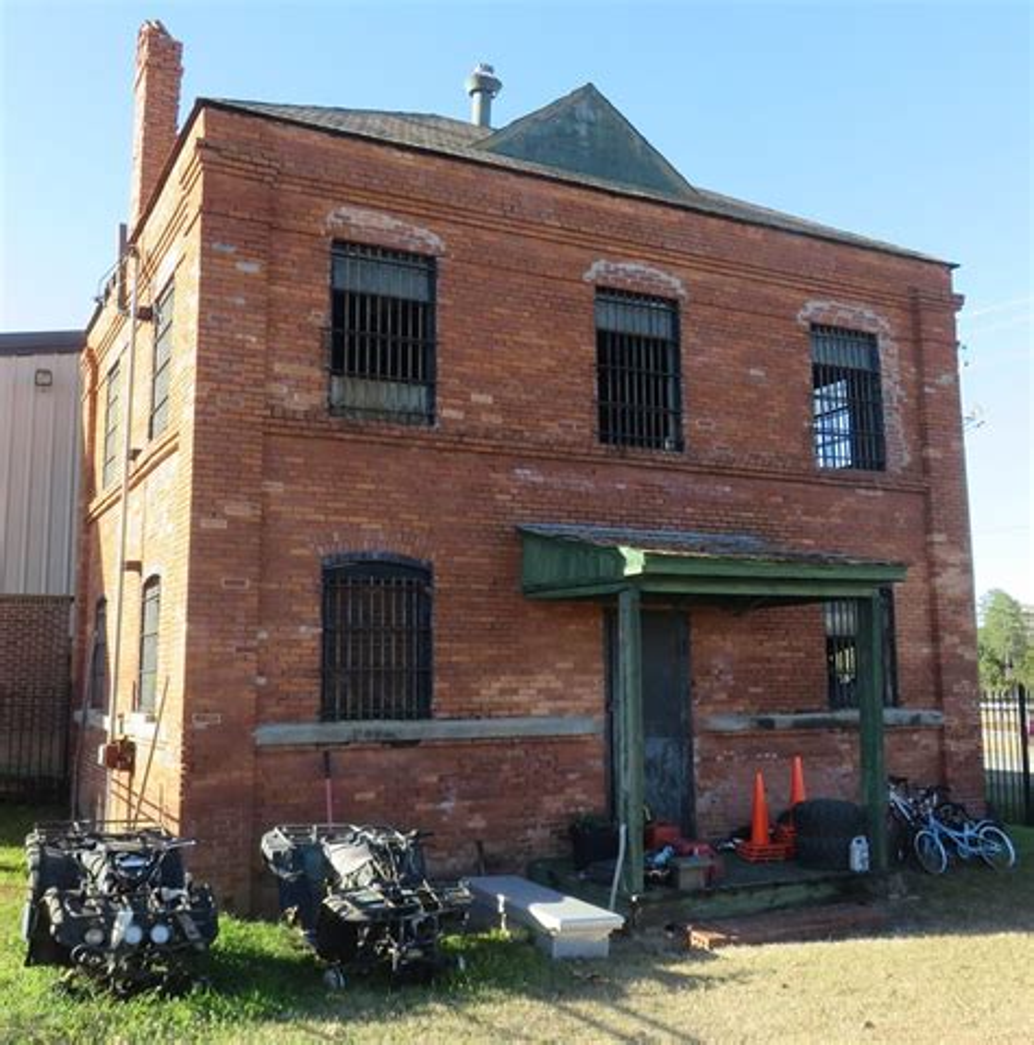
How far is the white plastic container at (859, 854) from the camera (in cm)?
1018.8
